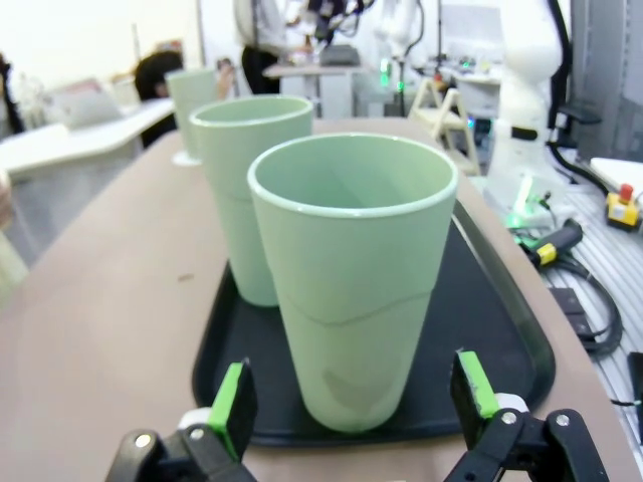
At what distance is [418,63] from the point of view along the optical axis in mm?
2397

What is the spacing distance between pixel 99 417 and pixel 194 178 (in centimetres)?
42.1

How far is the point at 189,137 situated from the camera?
1.952 feet

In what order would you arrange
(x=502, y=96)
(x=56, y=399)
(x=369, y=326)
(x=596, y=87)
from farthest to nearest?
1. (x=596, y=87)
2. (x=502, y=96)
3. (x=56, y=399)
4. (x=369, y=326)

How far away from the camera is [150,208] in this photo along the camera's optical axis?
48.4 cm

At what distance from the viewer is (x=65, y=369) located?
9.73 inches

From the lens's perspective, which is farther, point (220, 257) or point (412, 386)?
point (220, 257)

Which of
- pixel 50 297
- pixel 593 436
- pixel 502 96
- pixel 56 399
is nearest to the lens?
pixel 593 436

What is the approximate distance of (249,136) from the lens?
21.7 centimetres

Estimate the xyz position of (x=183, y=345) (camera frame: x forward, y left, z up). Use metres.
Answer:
(0.276, 0.112, -0.080)

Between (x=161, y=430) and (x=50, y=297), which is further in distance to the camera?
(x=50, y=297)

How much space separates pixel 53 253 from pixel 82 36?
4624 mm

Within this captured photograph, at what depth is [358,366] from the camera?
0.534ft

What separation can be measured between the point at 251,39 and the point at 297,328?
2212 millimetres

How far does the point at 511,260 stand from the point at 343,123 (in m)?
0.545

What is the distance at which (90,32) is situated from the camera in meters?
3.258

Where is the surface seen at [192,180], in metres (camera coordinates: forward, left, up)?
(0.556, 0.206, 0.107)

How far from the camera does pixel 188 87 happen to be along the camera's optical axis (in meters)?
0.539

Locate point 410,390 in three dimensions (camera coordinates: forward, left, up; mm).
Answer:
(232, -60, -97)

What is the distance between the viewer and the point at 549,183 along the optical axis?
2.208ft

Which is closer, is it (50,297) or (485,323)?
(485,323)

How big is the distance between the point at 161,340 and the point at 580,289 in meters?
0.615

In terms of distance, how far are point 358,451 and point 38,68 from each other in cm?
534.0
